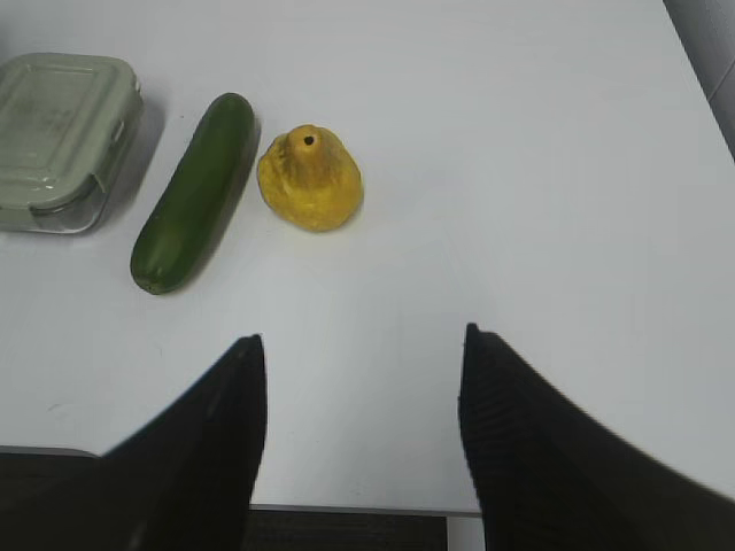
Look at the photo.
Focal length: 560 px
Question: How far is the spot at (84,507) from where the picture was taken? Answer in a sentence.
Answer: The depth is 6.5 centimeters.

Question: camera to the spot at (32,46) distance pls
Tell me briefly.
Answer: Estimated at 52.0 centimeters.

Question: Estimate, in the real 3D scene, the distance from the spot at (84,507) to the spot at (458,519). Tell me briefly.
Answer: 28.0 centimeters or so.

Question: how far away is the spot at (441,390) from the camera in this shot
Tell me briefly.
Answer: Roughly 34.6 centimeters from the viewpoint.

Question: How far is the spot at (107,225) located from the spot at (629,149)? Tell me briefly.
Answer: Straight line: 41.0 centimeters.

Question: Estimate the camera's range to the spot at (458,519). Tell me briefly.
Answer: Looks like 30.8 centimeters.

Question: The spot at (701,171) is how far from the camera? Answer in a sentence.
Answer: It's roughly 45.0 centimeters from the lens.

